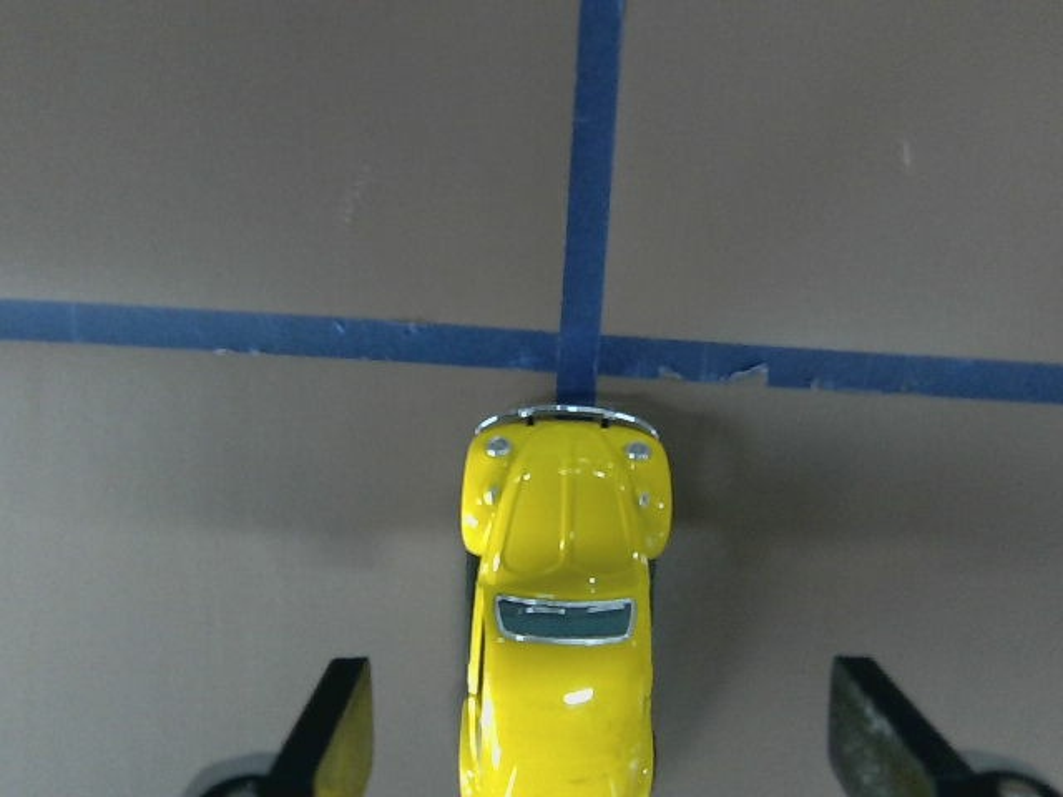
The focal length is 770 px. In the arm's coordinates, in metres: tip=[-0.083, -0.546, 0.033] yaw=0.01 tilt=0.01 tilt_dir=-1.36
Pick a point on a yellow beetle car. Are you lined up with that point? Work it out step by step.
Yellow beetle car: pixel (567, 663)
Where the gripper would land: (595, 677)
Gap right in the image ≈ -0.006 m
Gap up in the image ≈ 0.003 m
Image right, in the arm's axes = (cos(yaw), sin(yaw)) = (cos(0.01), sin(0.01)) = (1.000, 0.010)
Image up, in the arm's axes = (-sin(yaw), cos(yaw)) = (-0.010, 1.000)
Move = gap right · image right + gap up · image up = -0.006 · (1.000, 0.010) + 0.003 · (-0.010, 1.000) = (-0.006, 0.003) m
Goal = tip + move = (-0.083, -0.546) + (-0.006, 0.003) = (-0.089, -0.543) m
Length of the move = √((-0.006)² + 0.003²) = 0.007 m
Lined up (within 0.02 m)? 0.007 < 0.02, so yes
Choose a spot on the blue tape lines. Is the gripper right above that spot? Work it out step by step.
Blue tape lines: pixel (592, 183)
Where the gripper would land: (595, 677)
Gap right in the image ≈ 0.003 m
Gap up in the image ≈ 0.105 m
Image right, in the arm's axes = (cos(yaw), sin(yaw)) = (cos(0.01), sin(0.01)) = (1.000, 0.010)
Image up, in the arm's axes = (-sin(yaw), cos(yaw)) = (-0.010, 1.000)
Move = gap right · image right + gap up · image up = 0.003 · (1.000, 0.010) + 0.105 · (-0.010, 1.000) = (0.002, 0.105) m
Goal = tip + move = (-0.083, -0.546) + (0.002, 0.105) = (-0.081, -0.441) m
Length of the move = √(0.002² + 0.105²) = 0.105 m
Lined up (within 0.02 m)? 0.105 ≥ 0.02, so no
